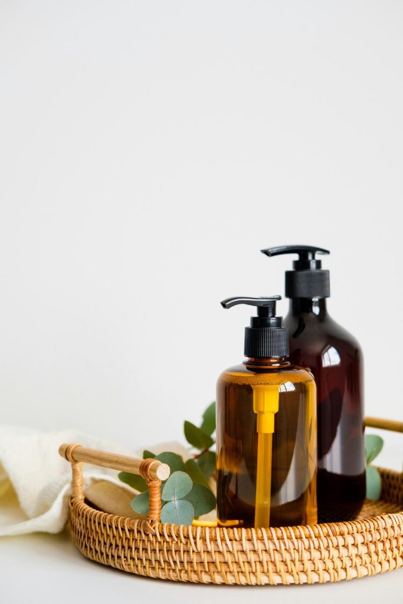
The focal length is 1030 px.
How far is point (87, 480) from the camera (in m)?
0.81
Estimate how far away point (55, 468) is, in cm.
89.5
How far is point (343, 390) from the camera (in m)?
0.79
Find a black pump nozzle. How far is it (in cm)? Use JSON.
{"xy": [304, 272], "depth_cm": 79.6}
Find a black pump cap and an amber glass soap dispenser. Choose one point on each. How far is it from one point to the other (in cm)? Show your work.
Black pump cap: pixel (262, 328), depth: about 71.6 cm
Amber glass soap dispenser: pixel (329, 380), depth: about 78.1 cm
Gap across the image: about 6.8 cm
Depth gap = 78.1 - 71.6 = 6.5 cm
Total distance = sqrt(gap across the image^2 + depth gap^2) = sqrt(6.8^2 + 6.5^2) = 9.4 cm
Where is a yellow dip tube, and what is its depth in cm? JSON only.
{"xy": [264, 448], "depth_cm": 70.8}
